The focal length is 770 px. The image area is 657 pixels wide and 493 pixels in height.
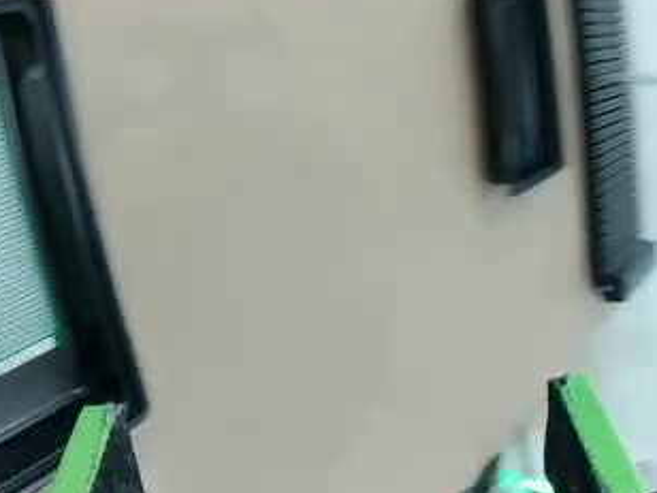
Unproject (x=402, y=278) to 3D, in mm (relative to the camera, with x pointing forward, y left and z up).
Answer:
(551, -52, -23)

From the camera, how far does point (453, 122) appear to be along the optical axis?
606 mm

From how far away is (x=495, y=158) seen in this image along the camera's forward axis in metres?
0.640

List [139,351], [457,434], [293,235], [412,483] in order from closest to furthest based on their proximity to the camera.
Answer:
[139,351]
[293,235]
[412,483]
[457,434]

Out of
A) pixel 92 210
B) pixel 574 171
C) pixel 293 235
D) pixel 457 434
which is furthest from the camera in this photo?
pixel 574 171

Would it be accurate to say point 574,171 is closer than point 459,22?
No

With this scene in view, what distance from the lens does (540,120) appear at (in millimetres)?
722

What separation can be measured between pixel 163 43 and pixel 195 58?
23mm

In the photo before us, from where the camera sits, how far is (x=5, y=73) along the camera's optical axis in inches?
11.63

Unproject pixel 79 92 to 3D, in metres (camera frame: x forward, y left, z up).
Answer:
(0.328, 0.112, 0.067)

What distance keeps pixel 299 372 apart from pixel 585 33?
1.849ft

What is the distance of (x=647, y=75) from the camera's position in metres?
1.886

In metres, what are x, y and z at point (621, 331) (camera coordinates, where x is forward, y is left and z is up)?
(2.127, -0.848, -0.260)

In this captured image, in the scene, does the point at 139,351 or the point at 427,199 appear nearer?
the point at 139,351

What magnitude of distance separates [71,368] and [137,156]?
103 mm

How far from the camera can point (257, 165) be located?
16.67 inches

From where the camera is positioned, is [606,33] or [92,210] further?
[606,33]

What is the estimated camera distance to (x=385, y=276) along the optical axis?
0.533 metres

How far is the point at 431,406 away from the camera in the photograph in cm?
59.2

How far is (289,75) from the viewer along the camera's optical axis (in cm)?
44.2

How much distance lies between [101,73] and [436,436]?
0.394 m

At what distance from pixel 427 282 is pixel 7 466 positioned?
364 mm

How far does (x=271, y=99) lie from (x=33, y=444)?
0.758 ft
